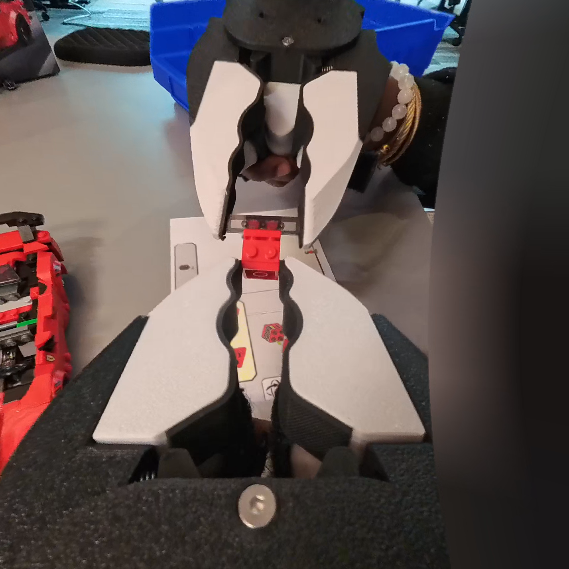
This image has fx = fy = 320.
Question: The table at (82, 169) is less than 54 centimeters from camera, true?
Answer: yep

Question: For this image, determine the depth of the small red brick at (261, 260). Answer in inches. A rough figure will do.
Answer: 5 inches

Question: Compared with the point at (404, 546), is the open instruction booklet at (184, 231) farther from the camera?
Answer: yep

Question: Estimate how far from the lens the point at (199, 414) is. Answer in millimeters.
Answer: 67 millimeters

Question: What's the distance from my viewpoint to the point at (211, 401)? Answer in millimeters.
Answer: 70 millimeters

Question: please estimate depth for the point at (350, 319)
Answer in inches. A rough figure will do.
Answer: 4 inches

